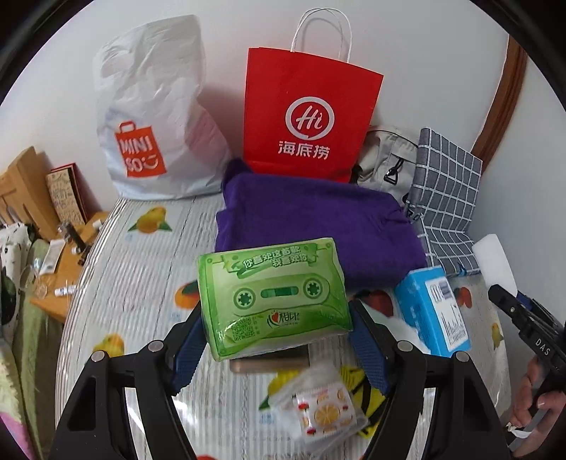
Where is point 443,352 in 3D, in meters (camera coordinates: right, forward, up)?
(0.223, 0.207, -0.145)

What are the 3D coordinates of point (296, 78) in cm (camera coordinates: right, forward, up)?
(2.7, 26.9, 26.5)

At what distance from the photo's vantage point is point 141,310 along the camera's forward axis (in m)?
0.248

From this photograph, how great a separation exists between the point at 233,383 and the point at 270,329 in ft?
0.619

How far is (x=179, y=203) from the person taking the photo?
1.223ft

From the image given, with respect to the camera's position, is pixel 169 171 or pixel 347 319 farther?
pixel 169 171

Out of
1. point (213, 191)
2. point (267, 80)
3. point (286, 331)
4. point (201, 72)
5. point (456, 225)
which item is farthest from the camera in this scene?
point (456, 225)

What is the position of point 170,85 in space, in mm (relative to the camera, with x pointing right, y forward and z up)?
(-143, 200, 211)

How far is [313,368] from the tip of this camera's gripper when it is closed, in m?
0.147

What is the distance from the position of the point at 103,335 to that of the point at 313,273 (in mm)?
308

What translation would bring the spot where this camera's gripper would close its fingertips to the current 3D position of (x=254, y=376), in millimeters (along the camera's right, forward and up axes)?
(-30, 97, -122)

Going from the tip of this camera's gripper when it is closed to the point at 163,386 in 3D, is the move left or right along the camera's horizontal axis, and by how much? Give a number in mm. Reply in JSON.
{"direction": "left", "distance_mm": 36}

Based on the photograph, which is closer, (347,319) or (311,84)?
(347,319)

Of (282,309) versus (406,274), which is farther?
(406,274)

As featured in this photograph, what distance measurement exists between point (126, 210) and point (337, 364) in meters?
0.452

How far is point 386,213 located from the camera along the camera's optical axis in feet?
1.323

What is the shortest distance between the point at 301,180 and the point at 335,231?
0.388 ft

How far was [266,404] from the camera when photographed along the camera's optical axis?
0.206m

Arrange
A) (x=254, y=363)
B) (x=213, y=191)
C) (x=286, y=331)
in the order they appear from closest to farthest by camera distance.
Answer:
(x=286, y=331) → (x=254, y=363) → (x=213, y=191)

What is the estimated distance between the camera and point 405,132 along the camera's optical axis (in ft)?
1.161

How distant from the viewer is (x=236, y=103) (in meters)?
0.376

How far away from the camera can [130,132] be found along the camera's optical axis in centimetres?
22.8

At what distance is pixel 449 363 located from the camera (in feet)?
0.185

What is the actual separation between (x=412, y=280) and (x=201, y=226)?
13.68 inches

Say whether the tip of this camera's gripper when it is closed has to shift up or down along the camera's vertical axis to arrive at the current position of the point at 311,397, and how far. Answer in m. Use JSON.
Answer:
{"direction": "down", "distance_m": 0.132}

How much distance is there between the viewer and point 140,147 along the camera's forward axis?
25.1cm

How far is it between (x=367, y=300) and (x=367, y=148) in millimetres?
326
